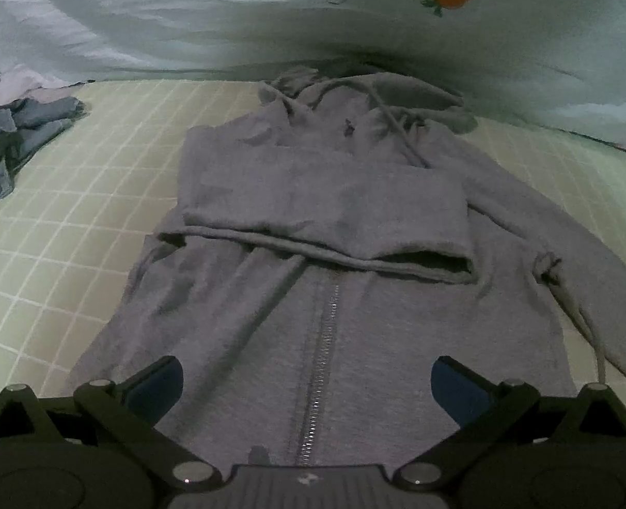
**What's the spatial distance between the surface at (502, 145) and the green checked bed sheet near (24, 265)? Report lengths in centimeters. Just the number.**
57.3

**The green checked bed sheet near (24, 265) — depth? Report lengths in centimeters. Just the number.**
29.0

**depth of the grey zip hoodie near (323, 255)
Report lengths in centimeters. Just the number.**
28.4

